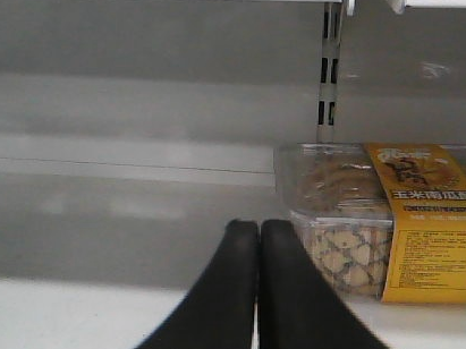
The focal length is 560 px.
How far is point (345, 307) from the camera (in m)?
0.084
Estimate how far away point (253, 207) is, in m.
0.619
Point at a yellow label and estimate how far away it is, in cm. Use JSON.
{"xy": [443, 219], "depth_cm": 41.4}
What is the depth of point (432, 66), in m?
0.592
